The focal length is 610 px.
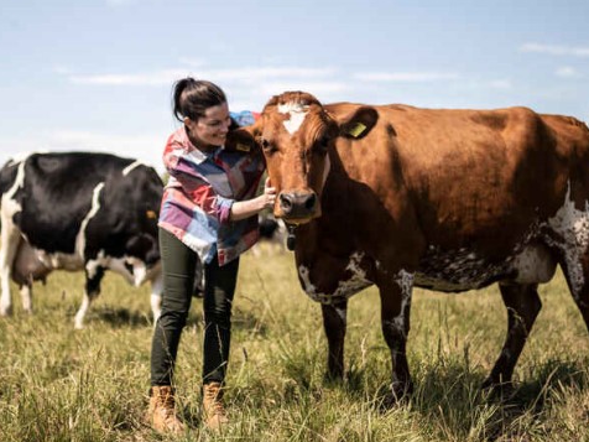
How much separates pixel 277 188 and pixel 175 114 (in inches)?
30.4

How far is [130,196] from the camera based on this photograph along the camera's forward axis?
7385 mm

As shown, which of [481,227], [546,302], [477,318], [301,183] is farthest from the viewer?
[546,302]

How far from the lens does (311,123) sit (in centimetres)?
350

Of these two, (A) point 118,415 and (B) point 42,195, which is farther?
(B) point 42,195

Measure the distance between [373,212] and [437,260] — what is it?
67 cm

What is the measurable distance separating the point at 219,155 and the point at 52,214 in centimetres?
482

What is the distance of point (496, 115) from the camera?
4.68m

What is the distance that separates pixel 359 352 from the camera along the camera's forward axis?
4778mm

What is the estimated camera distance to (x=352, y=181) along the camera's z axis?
381cm

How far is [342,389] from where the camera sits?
3.86 meters

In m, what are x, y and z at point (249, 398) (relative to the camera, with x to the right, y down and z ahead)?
(-0.27, 1.05, 3.61)

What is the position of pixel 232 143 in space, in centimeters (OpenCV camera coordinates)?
(-37, -46, 356)

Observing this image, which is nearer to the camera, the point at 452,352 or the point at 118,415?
the point at 118,415

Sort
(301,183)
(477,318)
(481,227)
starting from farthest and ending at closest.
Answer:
(477,318) → (481,227) → (301,183)

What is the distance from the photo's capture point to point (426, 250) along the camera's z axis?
160 inches

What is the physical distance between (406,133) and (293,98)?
927 millimetres

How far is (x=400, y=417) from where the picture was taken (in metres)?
3.44

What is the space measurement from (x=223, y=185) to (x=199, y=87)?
57 cm

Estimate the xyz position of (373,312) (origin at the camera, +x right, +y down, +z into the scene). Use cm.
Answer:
(89, 105, 716)

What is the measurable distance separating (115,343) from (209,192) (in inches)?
98.0

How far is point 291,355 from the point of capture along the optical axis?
4327 millimetres

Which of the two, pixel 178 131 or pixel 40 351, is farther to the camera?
pixel 40 351
